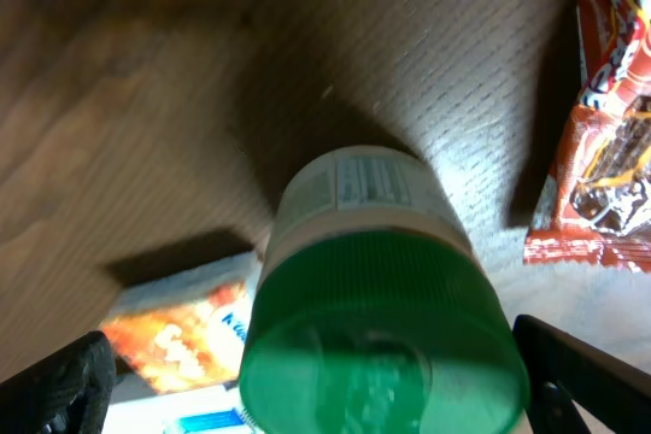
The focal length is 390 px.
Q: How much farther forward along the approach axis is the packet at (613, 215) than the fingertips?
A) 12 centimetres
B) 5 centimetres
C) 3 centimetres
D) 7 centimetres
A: B
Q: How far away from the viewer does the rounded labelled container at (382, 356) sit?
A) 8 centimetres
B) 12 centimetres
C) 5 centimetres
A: A
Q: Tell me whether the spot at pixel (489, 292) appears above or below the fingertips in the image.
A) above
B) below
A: A
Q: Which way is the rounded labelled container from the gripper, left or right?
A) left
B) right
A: B
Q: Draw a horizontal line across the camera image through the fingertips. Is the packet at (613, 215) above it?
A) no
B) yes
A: B
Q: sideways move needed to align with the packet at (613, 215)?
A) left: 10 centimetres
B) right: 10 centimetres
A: B
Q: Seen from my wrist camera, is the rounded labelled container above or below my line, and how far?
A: Up: 1 centimetre.
